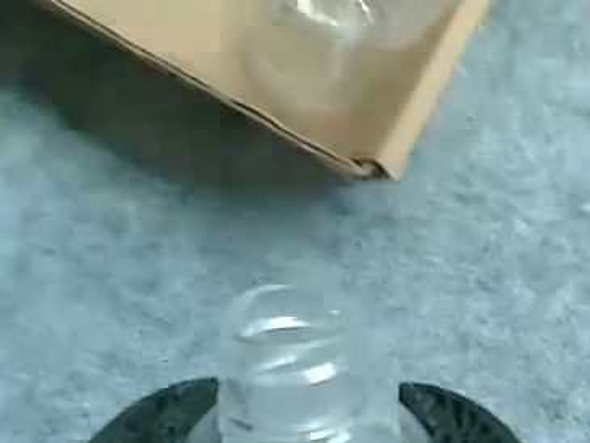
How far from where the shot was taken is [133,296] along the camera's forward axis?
197mm

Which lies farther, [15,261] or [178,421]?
[15,261]

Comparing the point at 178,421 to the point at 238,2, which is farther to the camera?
the point at 238,2

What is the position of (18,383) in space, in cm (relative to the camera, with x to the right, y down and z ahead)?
(-7.3, 4.3, 19.6)

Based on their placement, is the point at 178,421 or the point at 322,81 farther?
the point at 322,81

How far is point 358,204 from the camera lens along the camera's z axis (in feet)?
0.66

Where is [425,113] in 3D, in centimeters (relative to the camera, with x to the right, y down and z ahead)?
(2.9, -2.4, 16.0)

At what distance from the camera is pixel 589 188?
20.4cm

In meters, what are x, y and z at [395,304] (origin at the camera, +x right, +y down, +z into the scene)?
(0.028, 0.023, 0.201)

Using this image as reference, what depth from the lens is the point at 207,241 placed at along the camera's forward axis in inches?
7.80

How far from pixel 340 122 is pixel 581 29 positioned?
2.90 inches

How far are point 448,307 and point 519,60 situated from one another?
7.2 centimetres

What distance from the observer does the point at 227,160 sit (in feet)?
0.65

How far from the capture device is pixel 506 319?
0.20 meters

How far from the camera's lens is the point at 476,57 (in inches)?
7.93

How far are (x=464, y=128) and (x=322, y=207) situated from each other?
4.5cm

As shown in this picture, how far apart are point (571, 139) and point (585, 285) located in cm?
4.2

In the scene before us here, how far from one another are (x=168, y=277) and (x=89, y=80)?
0.06 metres

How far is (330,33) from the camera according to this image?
196 millimetres

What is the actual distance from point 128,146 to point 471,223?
0.10 m

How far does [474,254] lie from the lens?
0.663ft
